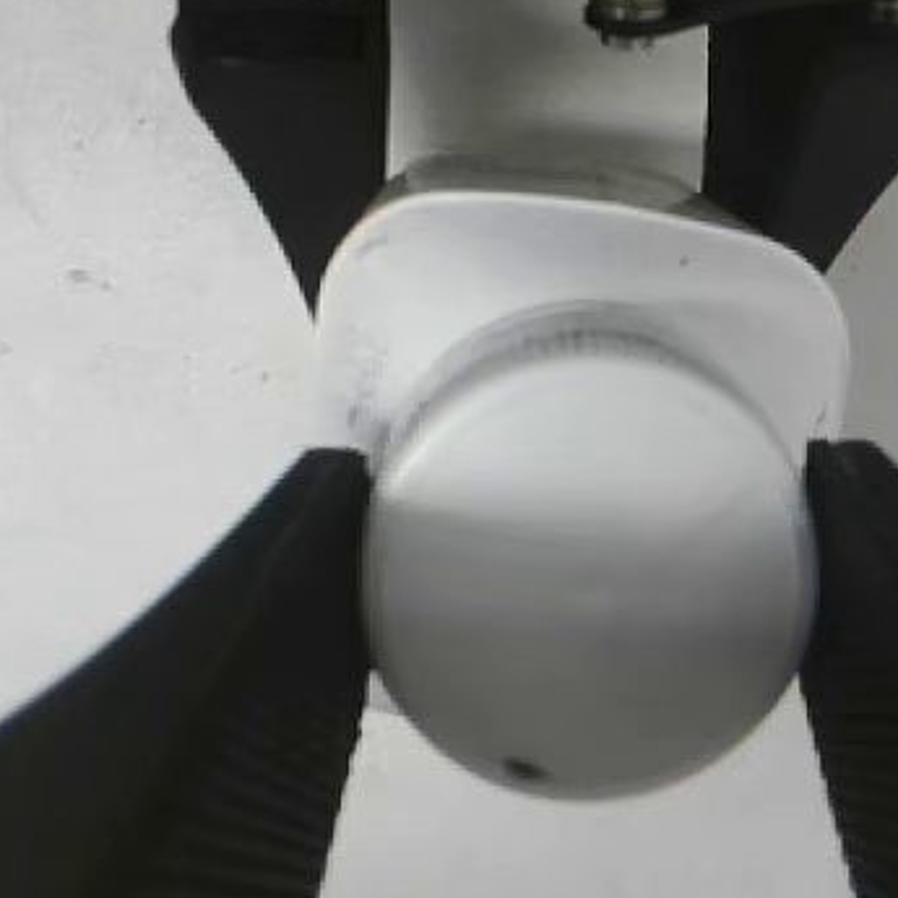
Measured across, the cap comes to 37 millimeters.
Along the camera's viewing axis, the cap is 99 millimeters out.
